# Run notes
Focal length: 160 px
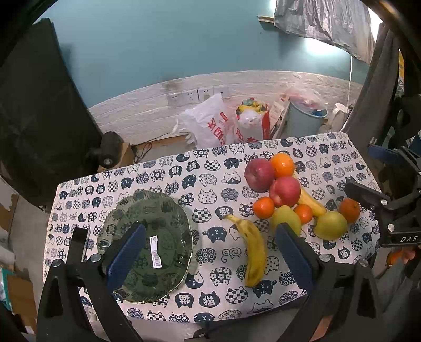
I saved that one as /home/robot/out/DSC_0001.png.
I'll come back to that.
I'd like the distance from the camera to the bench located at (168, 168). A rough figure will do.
0.43m
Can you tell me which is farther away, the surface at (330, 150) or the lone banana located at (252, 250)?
The surface at (330, 150)
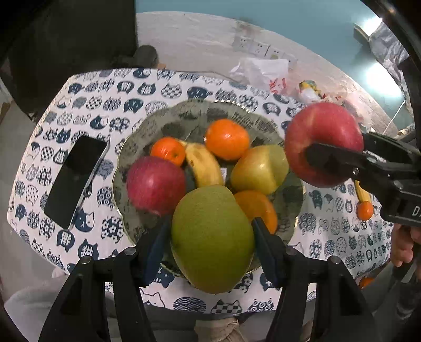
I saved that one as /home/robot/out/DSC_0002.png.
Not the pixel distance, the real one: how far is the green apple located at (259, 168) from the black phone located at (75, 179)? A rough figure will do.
0.27m
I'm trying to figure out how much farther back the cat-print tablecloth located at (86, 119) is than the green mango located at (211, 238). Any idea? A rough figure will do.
0.15m
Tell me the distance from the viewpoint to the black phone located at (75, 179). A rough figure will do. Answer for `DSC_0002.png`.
0.19m
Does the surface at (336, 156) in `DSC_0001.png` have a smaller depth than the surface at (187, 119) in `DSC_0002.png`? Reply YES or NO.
NO
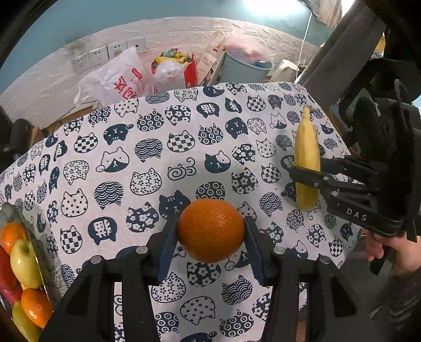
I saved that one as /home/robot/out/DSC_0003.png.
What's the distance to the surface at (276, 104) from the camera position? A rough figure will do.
0.30m
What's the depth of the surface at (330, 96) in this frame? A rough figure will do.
0.33m
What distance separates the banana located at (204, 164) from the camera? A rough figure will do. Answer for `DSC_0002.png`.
0.21m
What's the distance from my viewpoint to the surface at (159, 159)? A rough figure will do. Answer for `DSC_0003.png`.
0.22m
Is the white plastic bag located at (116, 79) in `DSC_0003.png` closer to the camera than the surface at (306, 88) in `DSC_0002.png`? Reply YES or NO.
YES
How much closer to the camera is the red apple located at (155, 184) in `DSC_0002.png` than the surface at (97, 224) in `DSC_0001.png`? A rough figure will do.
0.21m
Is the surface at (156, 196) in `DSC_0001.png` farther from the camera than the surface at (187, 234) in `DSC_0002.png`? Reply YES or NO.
YES
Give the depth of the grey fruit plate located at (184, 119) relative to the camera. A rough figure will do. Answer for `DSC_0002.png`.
0.26m
